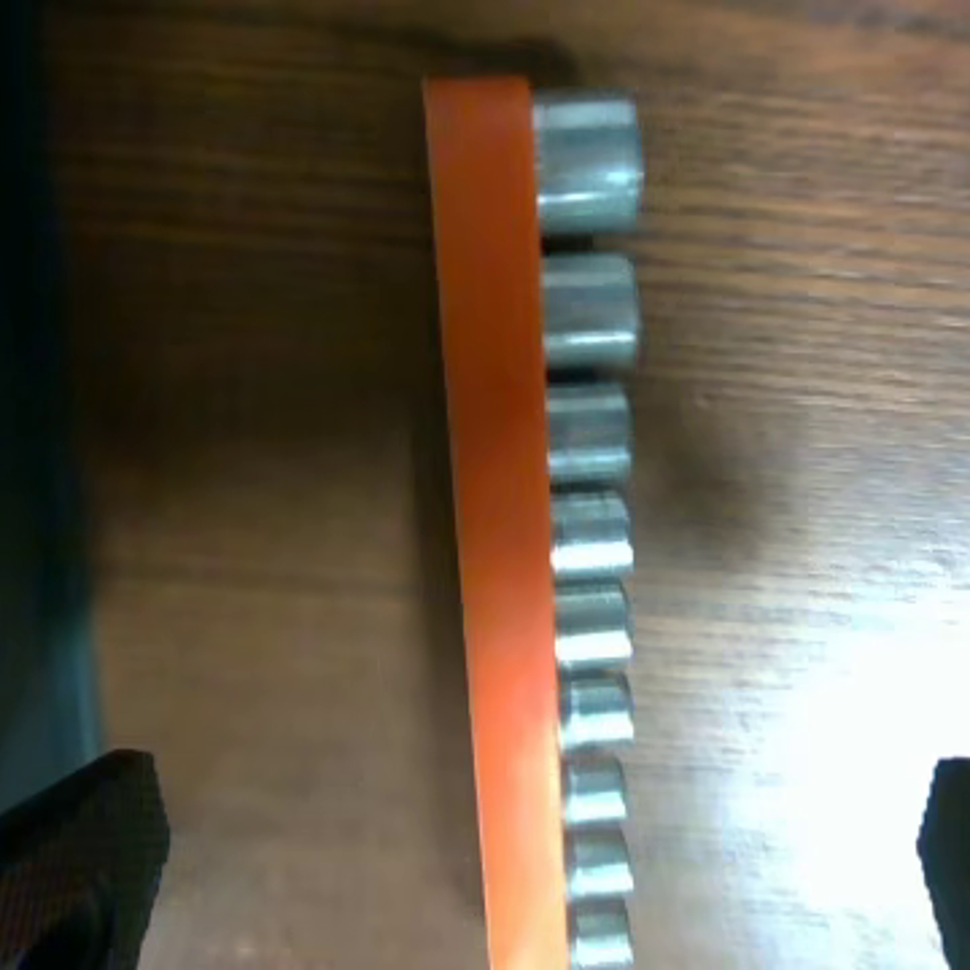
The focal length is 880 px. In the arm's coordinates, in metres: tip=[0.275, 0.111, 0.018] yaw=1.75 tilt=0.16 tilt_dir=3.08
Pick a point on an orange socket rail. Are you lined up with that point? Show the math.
Orange socket rail: pixel (475, 106)
Spot straight below the gripper: (536, 729)
Offset right in the picture ≈ -0.006 m
Offset up in the picture ≈ 0.071 m
Picture right, in the arm's axes = (cos(yaw), sin(yaw)) = (cos(1.75), sin(1.75)) = (-0.178, 0.984)
Picture up, in the arm's axes = (-sin(yaw), cos(yaw)) = (-0.984, -0.178)
Move = offset right × picture right + offset up × picture up = -0.006 × (-0.178, 0.984) + 0.071 × (-0.984, -0.178) = (-0.069, -0.019) m
New position = tip + move = (0.275, 0.111) + (-0.069, -0.019) = (0.206, 0.092) m
Distance to move = √((-0.069)² + (-0.019)²) = 0.072 m
Lined up (within 0.02 m)? 0.072 ≥ 0.02, so no
